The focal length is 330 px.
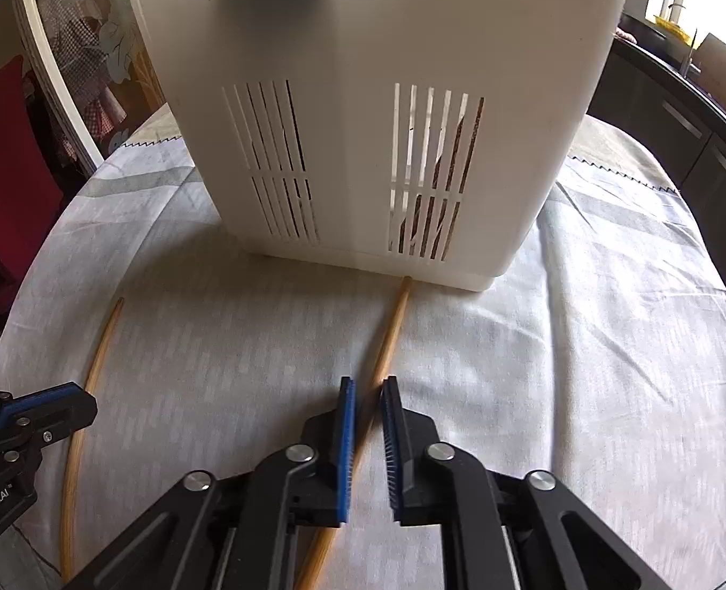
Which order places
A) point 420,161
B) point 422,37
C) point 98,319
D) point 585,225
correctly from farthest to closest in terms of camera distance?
point 585,225 > point 98,319 > point 420,161 > point 422,37

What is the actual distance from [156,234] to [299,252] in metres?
0.108

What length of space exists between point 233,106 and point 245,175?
0.032m

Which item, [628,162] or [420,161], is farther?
[628,162]

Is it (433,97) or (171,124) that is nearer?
(433,97)

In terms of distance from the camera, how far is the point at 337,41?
0.209 ft

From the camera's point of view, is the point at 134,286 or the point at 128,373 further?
the point at 134,286

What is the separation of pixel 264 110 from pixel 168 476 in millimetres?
146

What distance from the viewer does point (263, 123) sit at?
0.300 feet

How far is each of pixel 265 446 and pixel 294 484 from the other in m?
0.055

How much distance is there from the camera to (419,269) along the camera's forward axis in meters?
0.145

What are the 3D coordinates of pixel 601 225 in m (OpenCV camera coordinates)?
(0.160, -0.049, 0.176)

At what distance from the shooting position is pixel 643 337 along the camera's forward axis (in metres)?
0.133

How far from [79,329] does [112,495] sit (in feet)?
0.338

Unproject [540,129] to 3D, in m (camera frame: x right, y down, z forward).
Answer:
(0.047, -0.045, 0.071)

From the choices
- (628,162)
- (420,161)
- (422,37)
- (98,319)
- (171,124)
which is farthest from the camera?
(171,124)

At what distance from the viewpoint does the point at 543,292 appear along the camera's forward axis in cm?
15.0

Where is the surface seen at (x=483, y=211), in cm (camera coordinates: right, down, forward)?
(4.1, -2.9, 10.4)

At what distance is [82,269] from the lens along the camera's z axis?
0.171 m

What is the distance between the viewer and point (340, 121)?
0.086 m

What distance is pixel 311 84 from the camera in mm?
77

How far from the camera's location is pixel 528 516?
0.056m

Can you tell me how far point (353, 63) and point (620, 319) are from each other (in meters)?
0.175
